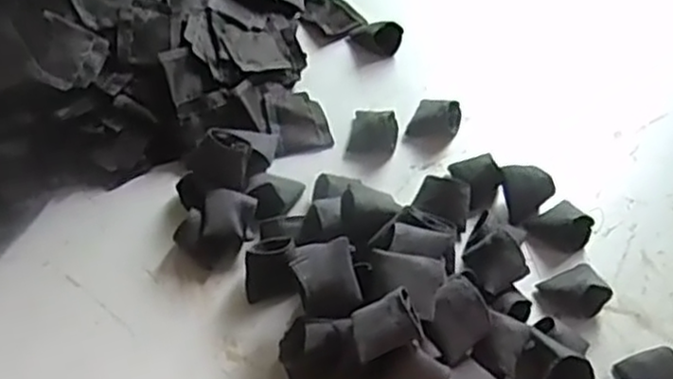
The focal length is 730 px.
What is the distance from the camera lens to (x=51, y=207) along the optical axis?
0.523 m

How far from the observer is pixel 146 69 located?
546 millimetres

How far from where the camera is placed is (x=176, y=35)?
56.4cm

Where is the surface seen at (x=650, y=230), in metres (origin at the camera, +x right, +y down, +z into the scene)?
(0.236, 0.031, 0.542)

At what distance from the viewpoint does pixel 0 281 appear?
0.484 meters

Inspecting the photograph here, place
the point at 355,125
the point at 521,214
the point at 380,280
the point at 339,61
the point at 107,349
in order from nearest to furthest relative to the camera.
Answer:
the point at 380,280, the point at 107,349, the point at 521,214, the point at 355,125, the point at 339,61

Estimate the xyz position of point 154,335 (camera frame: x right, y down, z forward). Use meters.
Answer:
(-0.118, 0.095, 0.470)

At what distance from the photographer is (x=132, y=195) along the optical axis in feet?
1.749

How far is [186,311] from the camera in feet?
1.579

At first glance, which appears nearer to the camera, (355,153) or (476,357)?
(476,357)

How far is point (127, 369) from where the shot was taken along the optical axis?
0.455 meters

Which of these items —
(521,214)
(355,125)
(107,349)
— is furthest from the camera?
(355,125)

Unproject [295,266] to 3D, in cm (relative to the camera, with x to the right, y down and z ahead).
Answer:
(-2.4, 4.5, 42.0)

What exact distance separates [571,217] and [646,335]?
0.095 meters

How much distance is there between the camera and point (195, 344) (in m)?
0.467

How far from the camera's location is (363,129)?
57.8cm

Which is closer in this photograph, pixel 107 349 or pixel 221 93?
pixel 107 349

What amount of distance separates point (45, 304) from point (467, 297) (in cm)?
27.4

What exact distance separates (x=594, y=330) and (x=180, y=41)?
0.370 metres

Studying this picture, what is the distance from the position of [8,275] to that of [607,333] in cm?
40.5

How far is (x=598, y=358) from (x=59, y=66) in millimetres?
415

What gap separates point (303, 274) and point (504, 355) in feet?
0.446
